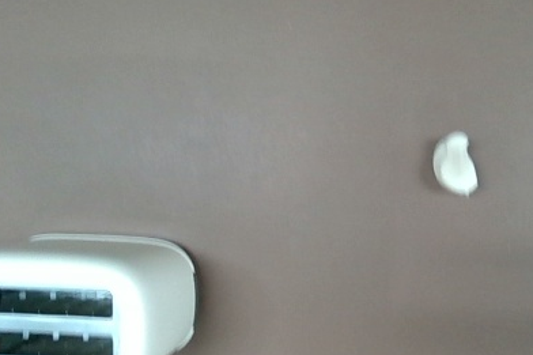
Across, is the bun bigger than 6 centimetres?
no
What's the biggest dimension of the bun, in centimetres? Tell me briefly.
6.8 centimetres end to end.
